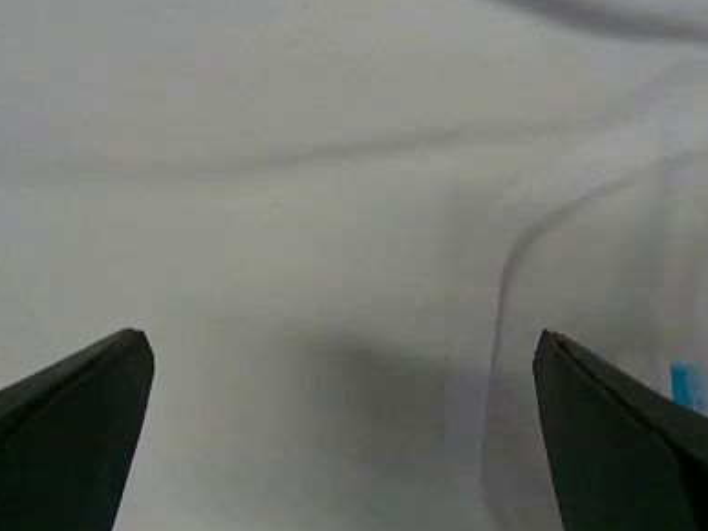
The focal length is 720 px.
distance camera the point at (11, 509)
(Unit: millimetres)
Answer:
about 94 millimetres
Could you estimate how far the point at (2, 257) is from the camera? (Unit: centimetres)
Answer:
about 26.3 centimetres
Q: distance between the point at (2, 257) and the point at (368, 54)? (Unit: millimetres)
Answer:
about 152 millimetres
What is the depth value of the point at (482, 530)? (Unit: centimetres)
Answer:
about 23.2 centimetres
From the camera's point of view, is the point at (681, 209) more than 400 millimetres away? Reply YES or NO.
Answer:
NO
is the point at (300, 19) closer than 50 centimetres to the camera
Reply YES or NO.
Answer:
YES
